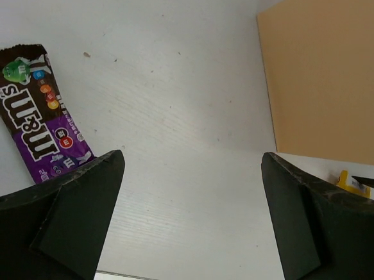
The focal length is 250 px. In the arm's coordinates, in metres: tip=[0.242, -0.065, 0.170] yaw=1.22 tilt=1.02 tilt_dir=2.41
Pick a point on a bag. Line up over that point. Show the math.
Bag: pixel (340, 68)
Spot straight below the gripper: (126, 147)
Offset right in the picture: about 0.194 m
Offset up in the picture: about 0.085 m
Picture right, in the arm's axes = (cos(yaw), sin(yaw)) = (cos(1.22), sin(1.22)) = (0.344, 0.939)
Picture up, in the arm's axes = (-sin(yaw), cos(yaw)) = (-0.939, 0.344)
Move = offset right * picture right + offset up * picture up = 0.194 * (0.344, 0.939) + 0.085 * (-0.939, 0.344) = (-0.013, 0.211) m
Target = tip + move = (0.242, -0.065) + (-0.013, 0.211) = (0.229, 0.146) m
Distance to move = sqrt((-0.013)^2 + 0.211^2) = 0.211 m
Lined up before the move (within 0.02 m)? 0.211 >= 0.02, so no
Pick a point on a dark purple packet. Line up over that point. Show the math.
Dark purple packet: pixel (41, 123)
Spot straight below the gripper: (126, 147)
Offset right in the picture: about -0.081 m
Offset up in the picture: about 0.025 m
Picture right, in the arm's axes = (cos(yaw), sin(yaw)) = (cos(1.22), sin(1.22)) = (0.344, 0.939)
Picture up, in the arm's axes = (-sin(yaw), cos(yaw)) = (-0.939, 0.344)
Move = offset right * picture right + offset up * picture up = -0.081 * (0.344, 0.939) + 0.025 * (-0.939, 0.344) = (-0.051, -0.067) m
Target = tip + move = (0.242, -0.065) + (-0.051, -0.067) = (0.191, -0.132) m
Distance to move = sqrt((-0.051)^2 + (-0.067)^2) = 0.084 m
Lined up before the move (within 0.02 m)? 0.084 >= 0.02, so no
